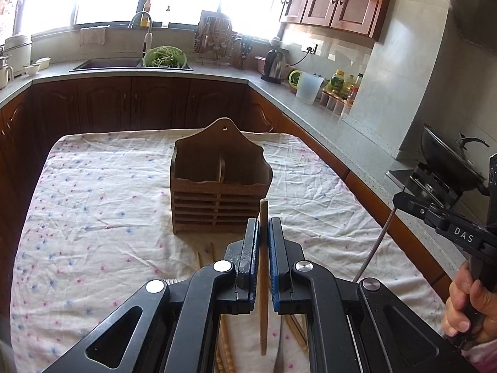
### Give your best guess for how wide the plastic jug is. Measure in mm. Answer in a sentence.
The breadth of the plastic jug is about 184 mm.

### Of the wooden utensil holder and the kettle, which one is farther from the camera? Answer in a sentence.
Of the kettle and the wooden utensil holder, the one farther from the camera is the kettle.

